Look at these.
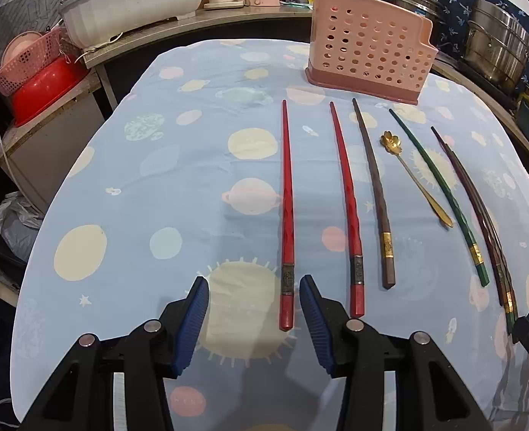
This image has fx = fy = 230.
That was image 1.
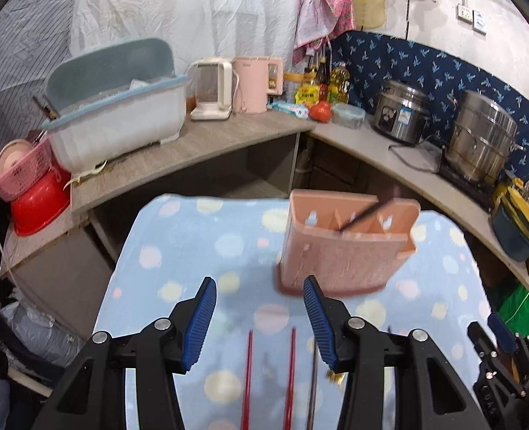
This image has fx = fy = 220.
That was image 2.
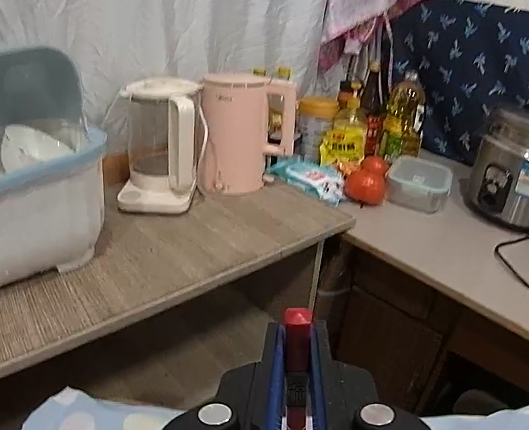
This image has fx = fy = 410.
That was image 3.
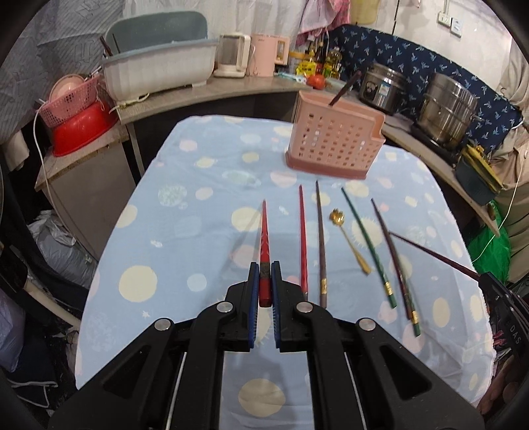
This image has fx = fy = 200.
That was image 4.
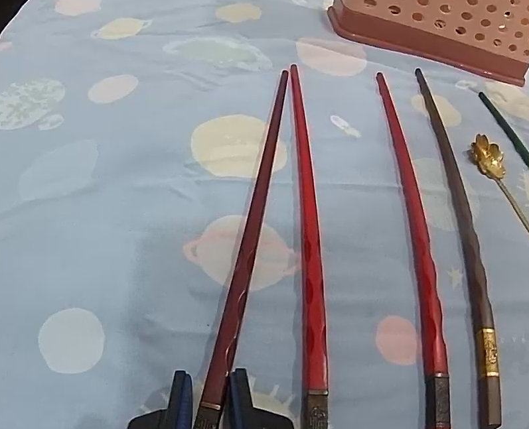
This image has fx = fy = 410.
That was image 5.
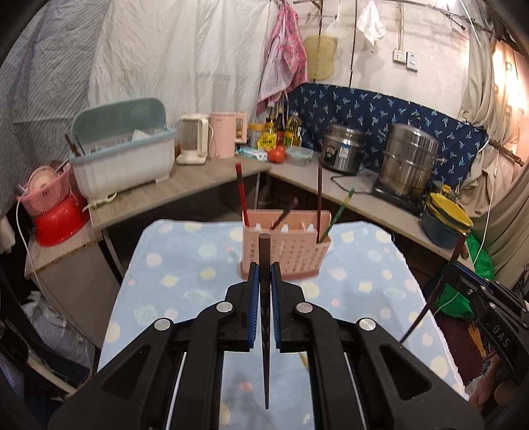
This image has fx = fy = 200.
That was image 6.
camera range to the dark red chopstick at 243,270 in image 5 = 151 millimeters
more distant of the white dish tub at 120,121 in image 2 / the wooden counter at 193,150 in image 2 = the wooden counter
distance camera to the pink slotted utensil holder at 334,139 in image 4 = 342 millimeters
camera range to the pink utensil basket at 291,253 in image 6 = 403 millimeters
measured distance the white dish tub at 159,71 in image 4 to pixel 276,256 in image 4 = 634 millimeters
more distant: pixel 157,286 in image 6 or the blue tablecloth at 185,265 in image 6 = the blue tablecloth at 185,265 in image 6
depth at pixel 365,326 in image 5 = 143 millimeters
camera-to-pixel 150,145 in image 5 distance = 191 millimeters
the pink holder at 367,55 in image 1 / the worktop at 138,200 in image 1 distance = 320 millimeters
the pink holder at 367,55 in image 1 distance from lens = 236 millimeters
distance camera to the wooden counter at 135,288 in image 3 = 560 millimeters
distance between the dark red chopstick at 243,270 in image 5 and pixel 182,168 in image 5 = 61 millimeters
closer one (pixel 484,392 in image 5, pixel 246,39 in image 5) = pixel 484,392 in image 5
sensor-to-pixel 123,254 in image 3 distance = 629 millimeters
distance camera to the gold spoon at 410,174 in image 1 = 197 millimeters
